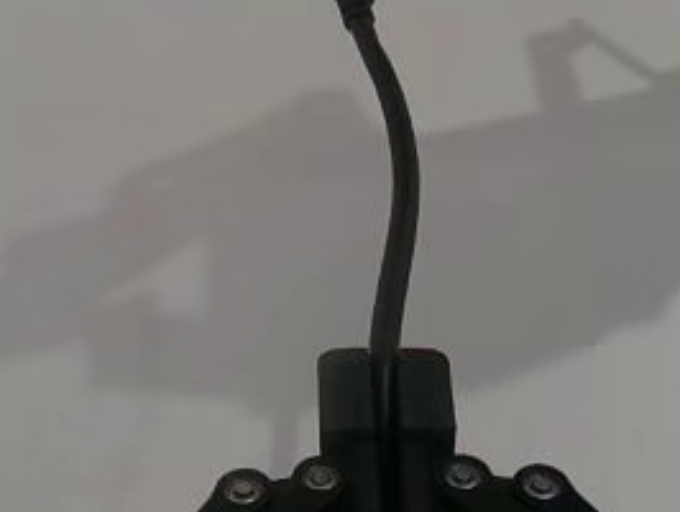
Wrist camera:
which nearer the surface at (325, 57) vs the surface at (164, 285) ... the surface at (164, 285)
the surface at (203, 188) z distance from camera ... 0.341 m
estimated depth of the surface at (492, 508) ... 0.149 m
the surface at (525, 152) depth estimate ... 0.311 m
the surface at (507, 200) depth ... 0.301 m
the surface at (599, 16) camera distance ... 0.342 m
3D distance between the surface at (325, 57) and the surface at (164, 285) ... 0.107 m
